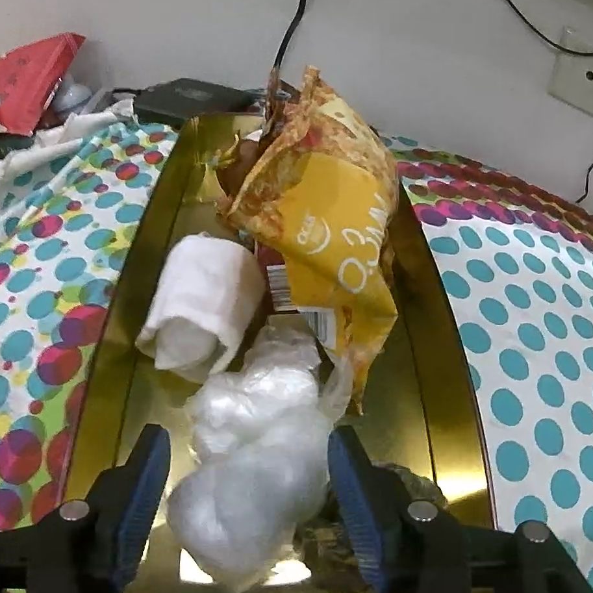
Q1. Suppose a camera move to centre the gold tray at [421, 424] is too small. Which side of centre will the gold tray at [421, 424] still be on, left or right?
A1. right

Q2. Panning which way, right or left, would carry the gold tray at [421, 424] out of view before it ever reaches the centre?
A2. left

